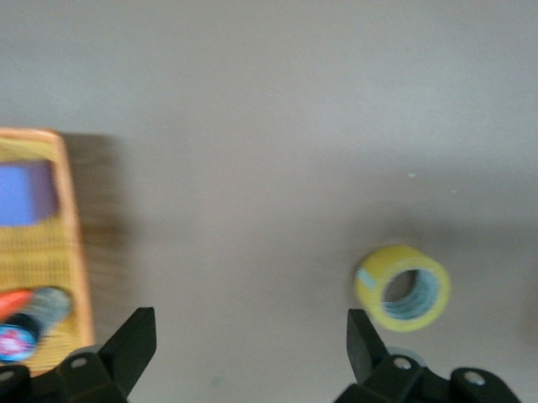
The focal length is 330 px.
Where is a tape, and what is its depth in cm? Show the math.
Location: (421, 306)
Endpoints: (361, 263), (441, 313)
Size in pixels = √((441 - 361)² + (313 - 263)²) = 94 px
Real size ≈ 11.9 cm
Distance from the camera = focal length · real size / size in pixels = 330 · 11.9 / 94 = 41.8 cm
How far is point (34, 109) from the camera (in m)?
0.368
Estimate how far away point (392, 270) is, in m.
0.408
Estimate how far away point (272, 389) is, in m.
0.487
